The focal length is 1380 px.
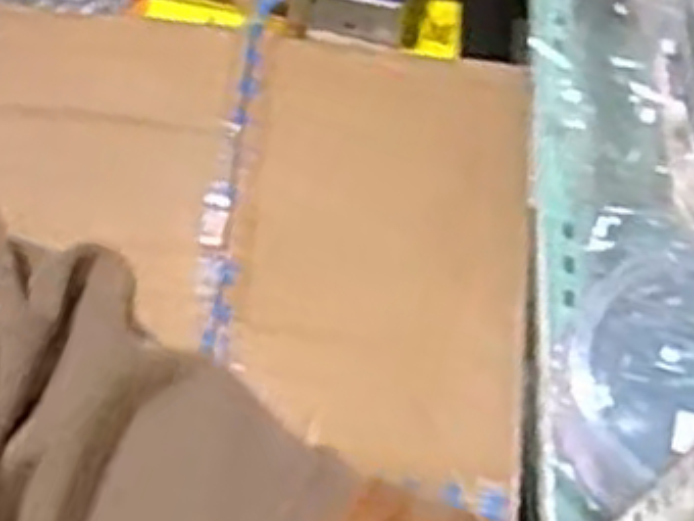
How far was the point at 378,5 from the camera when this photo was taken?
4.012ft

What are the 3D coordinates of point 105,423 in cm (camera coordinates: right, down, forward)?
(-5.9, 4.0, 33.8)

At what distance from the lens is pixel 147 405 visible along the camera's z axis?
34.3 centimetres

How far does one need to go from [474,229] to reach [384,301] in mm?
87

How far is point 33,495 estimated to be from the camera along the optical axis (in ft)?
1.086

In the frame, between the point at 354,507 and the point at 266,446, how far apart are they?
0.088 feet

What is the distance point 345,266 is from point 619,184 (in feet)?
0.833

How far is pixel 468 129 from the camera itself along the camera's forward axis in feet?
3.555

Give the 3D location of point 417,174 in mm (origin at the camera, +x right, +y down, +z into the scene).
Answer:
(54, -67, 1078)

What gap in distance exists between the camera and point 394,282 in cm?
105.9

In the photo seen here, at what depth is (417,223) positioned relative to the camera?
106.7 cm

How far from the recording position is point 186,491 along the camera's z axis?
0.340 m

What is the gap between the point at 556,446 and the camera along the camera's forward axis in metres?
0.836

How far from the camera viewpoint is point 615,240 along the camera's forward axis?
2.684 ft

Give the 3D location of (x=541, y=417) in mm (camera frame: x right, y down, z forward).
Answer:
(120, 96, 875)

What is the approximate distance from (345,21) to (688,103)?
49.0 cm

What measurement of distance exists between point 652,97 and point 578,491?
0.235m

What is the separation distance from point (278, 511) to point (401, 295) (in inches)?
28.33
